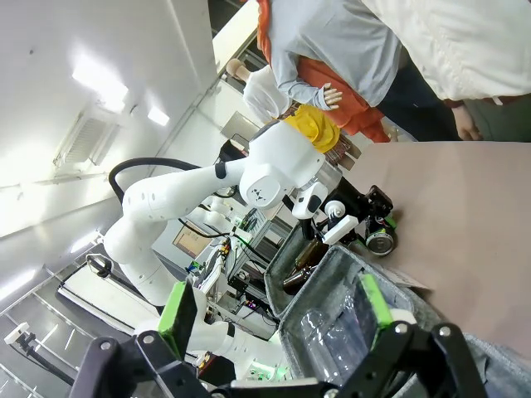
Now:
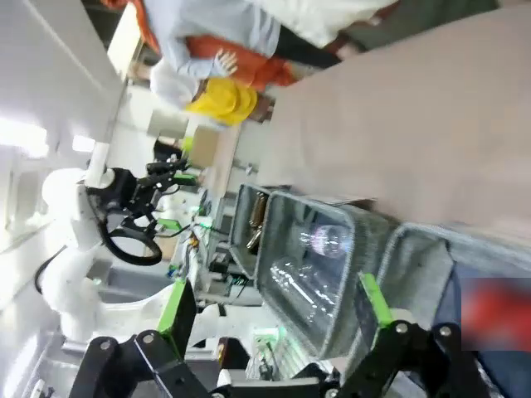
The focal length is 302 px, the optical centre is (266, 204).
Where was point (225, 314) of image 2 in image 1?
[233, 335]
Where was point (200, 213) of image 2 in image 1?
[242, 226]
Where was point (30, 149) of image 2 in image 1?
[107, 102]
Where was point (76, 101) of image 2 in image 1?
[167, 74]
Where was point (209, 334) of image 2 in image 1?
[208, 348]
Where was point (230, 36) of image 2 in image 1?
[342, 72]
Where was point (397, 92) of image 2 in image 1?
[492, 193]
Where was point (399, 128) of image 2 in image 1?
[483, 230]
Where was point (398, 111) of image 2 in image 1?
[487, 213]
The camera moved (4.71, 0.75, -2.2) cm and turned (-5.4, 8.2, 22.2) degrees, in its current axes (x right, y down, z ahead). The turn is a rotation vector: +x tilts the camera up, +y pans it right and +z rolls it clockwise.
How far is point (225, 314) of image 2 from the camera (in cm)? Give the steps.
In image 1: (233, 335)
Lens distortion: too large to triangulate
Estimated depth ~ 90.9 cm
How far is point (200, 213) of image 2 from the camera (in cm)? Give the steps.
In image 1: (242, 226)
Lens distortion: small
Corrected for the turn = (242, 226) rotated by (5.4, -8.2, -22.2) degrees = (204, 214)
Shift in x = 204 - 200 = 4 px, too small to triangulate
Estimated depth ~ 257.6 cm
